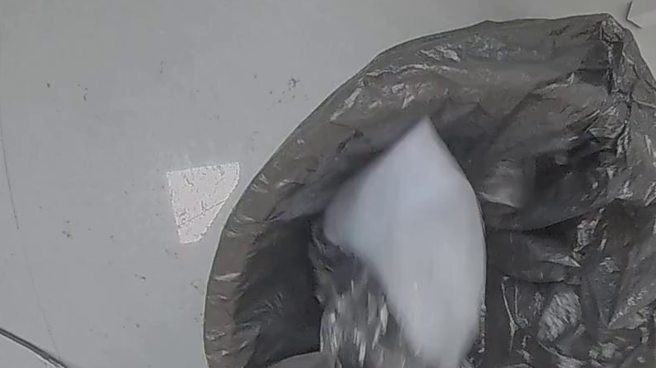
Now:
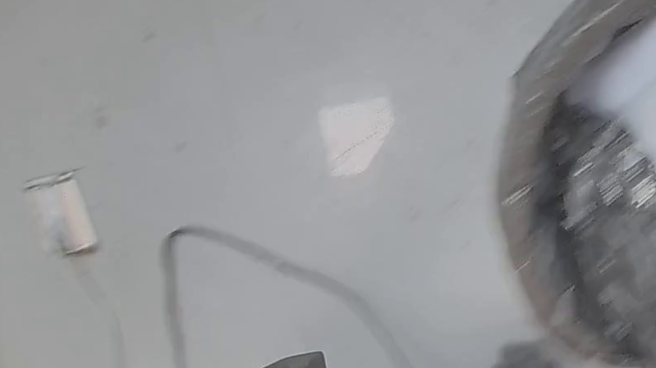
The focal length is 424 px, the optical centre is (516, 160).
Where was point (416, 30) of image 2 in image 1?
[208, 111]
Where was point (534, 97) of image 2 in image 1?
[233, 235]
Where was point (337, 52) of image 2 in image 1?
[123, 131]
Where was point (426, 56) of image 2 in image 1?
[218, 140]
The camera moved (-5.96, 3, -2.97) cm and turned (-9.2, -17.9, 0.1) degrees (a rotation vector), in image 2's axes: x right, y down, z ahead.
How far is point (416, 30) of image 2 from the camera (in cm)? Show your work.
Same point in image 1: (208, 111)
Lens distortion: too large to triangulate
Depth: about 40.4 cm
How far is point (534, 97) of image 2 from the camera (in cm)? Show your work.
Same point in image 1: (233, 235)
Lens distortion: too large to triangulate
Depth: about 18.2 cm
